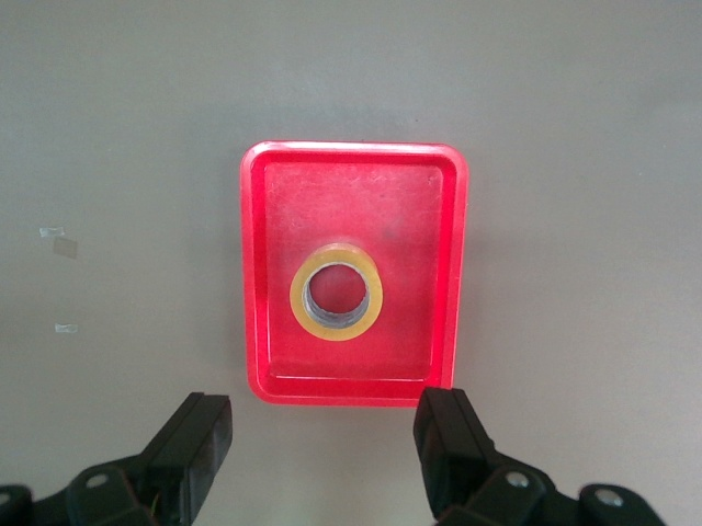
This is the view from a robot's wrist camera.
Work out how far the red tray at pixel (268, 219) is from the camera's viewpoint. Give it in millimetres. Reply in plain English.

Maybe 531 millimetres.

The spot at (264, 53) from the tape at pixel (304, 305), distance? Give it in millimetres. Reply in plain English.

I get 298 millimetres.

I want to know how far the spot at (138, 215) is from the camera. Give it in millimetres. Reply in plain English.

Looks like 534 millimetres.

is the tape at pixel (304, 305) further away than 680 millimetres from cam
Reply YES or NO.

NO

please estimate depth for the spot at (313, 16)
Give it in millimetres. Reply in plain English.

Looks like 482 millimetres.

